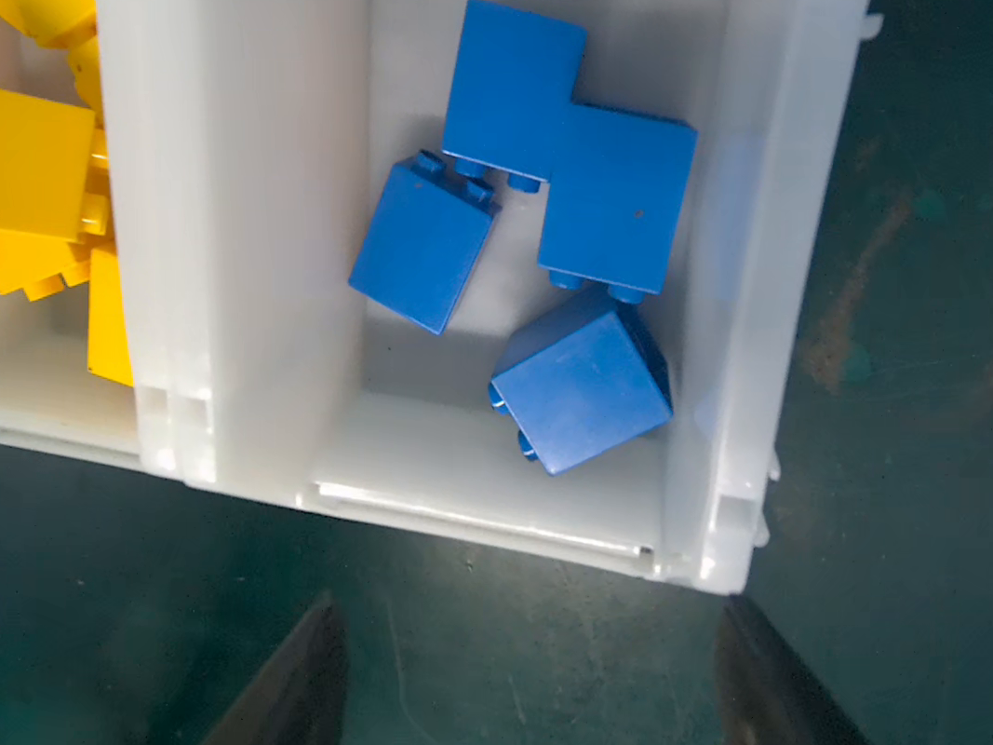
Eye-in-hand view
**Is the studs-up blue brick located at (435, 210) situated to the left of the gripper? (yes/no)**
Yes

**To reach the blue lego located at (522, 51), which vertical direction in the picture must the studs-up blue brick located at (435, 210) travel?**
Up

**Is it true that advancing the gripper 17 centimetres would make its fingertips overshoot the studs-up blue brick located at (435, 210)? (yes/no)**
Yes

